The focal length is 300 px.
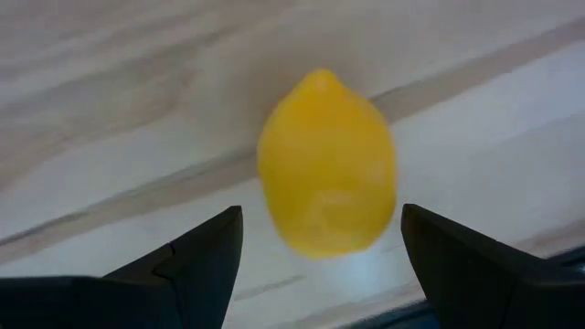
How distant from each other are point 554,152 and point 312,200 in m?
0.139

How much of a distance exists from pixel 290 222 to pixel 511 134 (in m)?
0.119

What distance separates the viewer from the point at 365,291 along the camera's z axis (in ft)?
0.593

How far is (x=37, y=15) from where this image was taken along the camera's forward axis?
9.8cm

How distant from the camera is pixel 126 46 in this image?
0.105 metres

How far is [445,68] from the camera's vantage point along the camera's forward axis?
0.123 m

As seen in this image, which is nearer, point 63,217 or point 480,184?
point 63,217

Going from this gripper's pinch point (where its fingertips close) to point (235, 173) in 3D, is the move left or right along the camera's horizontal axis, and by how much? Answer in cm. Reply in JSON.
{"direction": "left", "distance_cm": 3.7}

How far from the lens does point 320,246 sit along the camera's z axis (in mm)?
101

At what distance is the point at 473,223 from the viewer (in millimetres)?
166

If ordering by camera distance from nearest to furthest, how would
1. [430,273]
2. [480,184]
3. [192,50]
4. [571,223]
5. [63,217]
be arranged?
[430,273], [192,50], [63,217], [480,184], [571,223]

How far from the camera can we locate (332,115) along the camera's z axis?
95 millimetres

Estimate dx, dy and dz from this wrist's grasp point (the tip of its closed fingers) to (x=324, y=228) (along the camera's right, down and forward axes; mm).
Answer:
(0, 1, -12)

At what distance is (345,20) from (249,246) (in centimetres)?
11.3

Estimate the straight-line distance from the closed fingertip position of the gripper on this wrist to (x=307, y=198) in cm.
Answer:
1.8

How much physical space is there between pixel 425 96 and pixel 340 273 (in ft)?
0.350

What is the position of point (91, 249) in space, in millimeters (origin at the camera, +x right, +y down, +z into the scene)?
(-99, 40, 142)

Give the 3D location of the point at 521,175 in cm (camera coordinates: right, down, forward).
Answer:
(11.9, 0.5, 15.4)

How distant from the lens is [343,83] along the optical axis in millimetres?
121

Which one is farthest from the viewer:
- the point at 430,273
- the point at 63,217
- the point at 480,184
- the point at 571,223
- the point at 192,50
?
the point at 571,223

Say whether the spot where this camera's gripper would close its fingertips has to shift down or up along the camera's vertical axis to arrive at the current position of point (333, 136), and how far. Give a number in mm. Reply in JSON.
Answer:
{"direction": "up", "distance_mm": 29}

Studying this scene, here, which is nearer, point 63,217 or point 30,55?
point 30,55

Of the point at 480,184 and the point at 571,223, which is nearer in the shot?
the point at 480,184

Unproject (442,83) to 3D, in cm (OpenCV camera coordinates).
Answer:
(6.3, -3.6, 12.6)

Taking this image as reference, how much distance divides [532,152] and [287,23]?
137 mm

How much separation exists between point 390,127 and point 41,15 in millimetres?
136

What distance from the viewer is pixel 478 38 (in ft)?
0.390
